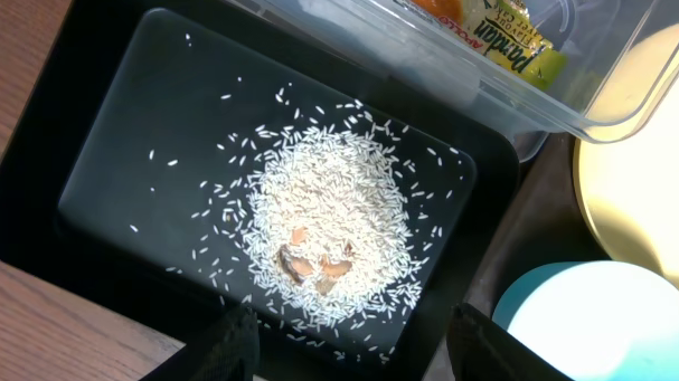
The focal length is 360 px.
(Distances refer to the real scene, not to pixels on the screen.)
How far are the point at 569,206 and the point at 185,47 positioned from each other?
28.2 cm

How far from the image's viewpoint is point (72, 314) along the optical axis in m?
0.250

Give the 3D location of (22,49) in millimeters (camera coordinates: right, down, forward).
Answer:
(-211, -94, 247)

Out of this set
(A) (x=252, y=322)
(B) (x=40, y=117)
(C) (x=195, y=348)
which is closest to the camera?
(C) (x=195, y=348)

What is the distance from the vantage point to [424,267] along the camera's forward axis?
0.246 m

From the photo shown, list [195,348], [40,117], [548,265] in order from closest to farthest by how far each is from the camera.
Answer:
[195,348] → [40,117] → [548,265]

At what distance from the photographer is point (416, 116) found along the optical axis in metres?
0.231

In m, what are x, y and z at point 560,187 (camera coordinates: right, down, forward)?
(0.153, -0.002, 0.245)

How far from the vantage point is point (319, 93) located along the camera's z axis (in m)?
0.242

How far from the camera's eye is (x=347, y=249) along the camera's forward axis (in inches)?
9.46

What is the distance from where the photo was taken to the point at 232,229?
0.245m

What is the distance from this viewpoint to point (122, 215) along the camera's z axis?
246mm

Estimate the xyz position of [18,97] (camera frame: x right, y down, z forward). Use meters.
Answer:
(-0.215, -0.062, 0.248)

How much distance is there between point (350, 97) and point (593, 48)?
0.540ft

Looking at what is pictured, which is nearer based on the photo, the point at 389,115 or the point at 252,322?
the point at 252,322

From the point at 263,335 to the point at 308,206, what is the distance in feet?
0.303

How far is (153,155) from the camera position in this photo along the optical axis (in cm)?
24.5

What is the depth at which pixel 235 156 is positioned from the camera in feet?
0.800

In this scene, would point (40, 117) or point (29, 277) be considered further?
point (29, 277)

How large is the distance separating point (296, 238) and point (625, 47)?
248mm

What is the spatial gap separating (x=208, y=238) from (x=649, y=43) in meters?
0.314

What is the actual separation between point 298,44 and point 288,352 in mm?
194

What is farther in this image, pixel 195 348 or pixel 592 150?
pixel 592 150
